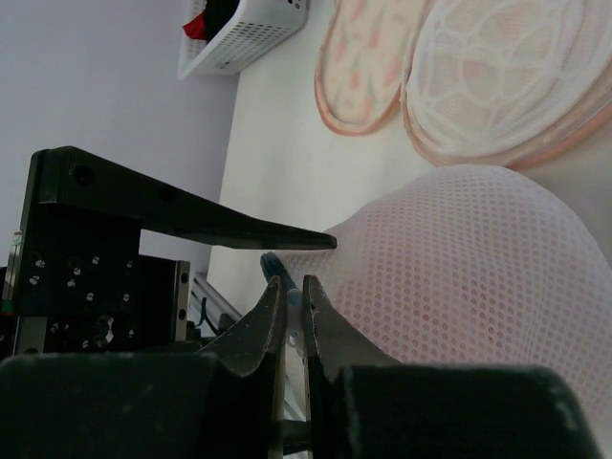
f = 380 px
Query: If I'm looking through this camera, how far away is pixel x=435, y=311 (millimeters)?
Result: 160 millimeters.
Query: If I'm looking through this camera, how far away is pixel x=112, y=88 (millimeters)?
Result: 688 millimeters.
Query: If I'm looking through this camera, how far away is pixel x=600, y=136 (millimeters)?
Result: 212 millimeters.
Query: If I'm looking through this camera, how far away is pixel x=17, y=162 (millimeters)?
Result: 637 millimeters.
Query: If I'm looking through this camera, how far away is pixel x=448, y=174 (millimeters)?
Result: 202 millimeters.
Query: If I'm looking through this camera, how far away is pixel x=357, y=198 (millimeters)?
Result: 391 millimeters.
